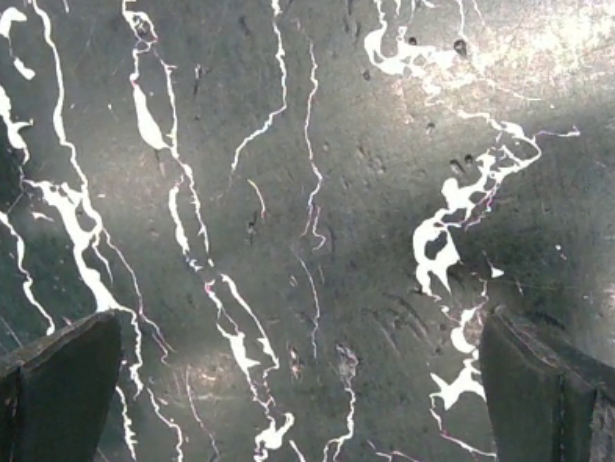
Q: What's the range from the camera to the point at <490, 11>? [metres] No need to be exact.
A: 0.20 metres.
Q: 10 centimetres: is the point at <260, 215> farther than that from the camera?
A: Yes.
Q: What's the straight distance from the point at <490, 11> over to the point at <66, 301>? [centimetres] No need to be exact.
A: 22 centimetres.
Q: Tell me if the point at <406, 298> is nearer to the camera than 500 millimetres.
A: Yes.
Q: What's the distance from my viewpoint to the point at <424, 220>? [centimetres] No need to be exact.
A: 22 centimetres.
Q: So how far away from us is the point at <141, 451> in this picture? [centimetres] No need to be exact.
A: 29 centimetres.
